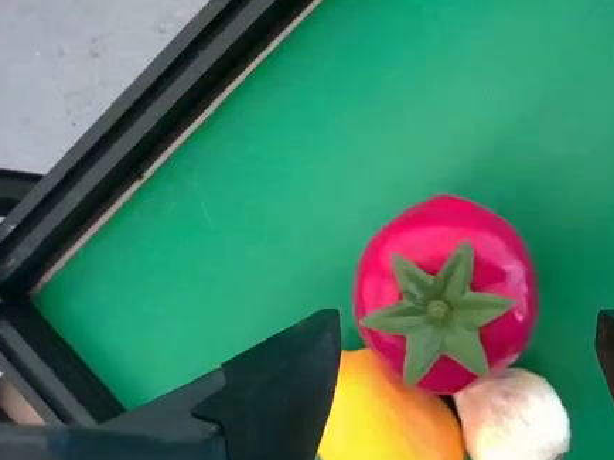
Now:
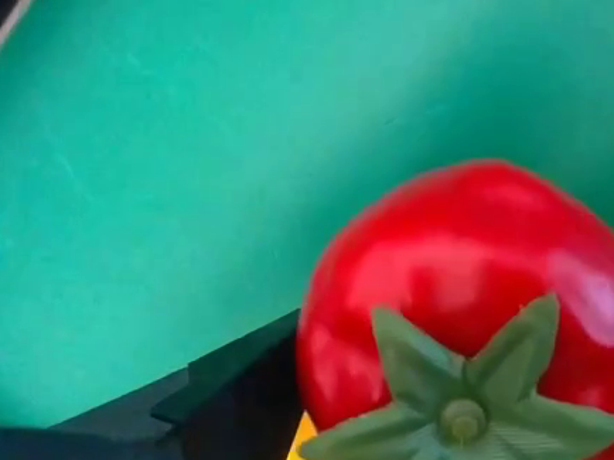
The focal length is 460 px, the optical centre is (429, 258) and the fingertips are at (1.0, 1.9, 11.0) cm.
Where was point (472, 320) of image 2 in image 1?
[437, 259]
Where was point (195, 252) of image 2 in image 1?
[285, 257]
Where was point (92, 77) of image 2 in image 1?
[226, 160]
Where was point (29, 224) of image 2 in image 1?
[175, 246]
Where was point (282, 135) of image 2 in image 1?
[339, 193]
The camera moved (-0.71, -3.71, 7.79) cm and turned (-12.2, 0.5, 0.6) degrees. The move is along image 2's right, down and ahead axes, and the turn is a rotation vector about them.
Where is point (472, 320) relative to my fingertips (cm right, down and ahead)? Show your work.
In image 1: (437, 259)
Lens distortion: small
Without the rotation = (437, 259) rotated by (12.2, -0.5, -0.6) degrees = (433, 160)
Shift in y = 160 − 320 = -160 px
Pixels from centre = 160 − 258 = -98 px
Depth = (focal length × move down − pixels from centre × move ahead) / shift = (460 × (-3.71) − (-98) × 7.79) / (-160) = (-1706.6 − (-763.42)) / (-160) = -943.18 / (-160) = 5.9 cm
Right of the camera = (x − centre x) × depth / focal length = (472 − 429) × 5.9 / 460 = 0.6 cm
Down from the camera = (y − centre y) × depth / focal length = (320 − 258) × 5.9 / 460 = 0.8 cm
From the fingertips = (right, down, depth) − fingertips = (0.6, 0.8, 5.9) − (1.0, 1.9, 11.0) = (-0.4, -1.1, -5.1) cm
Between the fingers? no
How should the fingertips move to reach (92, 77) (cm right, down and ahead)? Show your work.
In image 1: (226, 160)
Lens distortion: small
Without the rotation = (226, 160) rotated by (12.2, -0.5, -0.6) degrees = (205, 53)
Shift in x = 205 − 92 = 113 px
Pixels from centre = 205 − 429 = -224 px
Depth = (focal length × move right − pixels from centre × move ahead) / shift = (460 × (-0.71) − (-224) × 7.79) / 113 = (-326.6 − (-1744.96)) / 113 = 1418.36 / 113 = 12.6 cm
Right of the camera ≈ -9.4 cm
Down from the camera ≈ -5.0 cm
From the fingertips = (right, down, depth) − fingertips = (-9.4, -5.0, 12.6) − (1.0, 1.9, 11.0) = (-10.4, -6.9, 1.6) cm
Between the fingers? no
